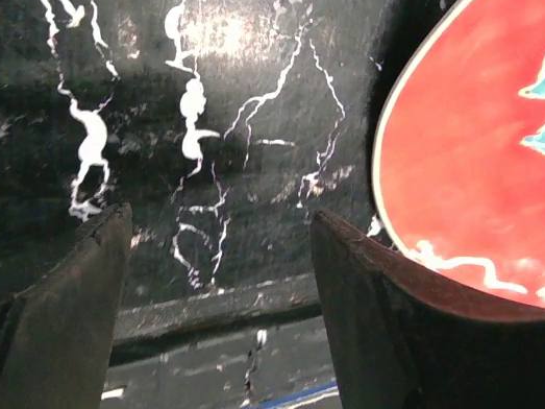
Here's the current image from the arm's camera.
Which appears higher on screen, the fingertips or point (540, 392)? the fingertips
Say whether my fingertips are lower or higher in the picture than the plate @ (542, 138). lower
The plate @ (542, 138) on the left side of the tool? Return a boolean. false
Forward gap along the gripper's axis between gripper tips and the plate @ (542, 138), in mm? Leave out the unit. 42
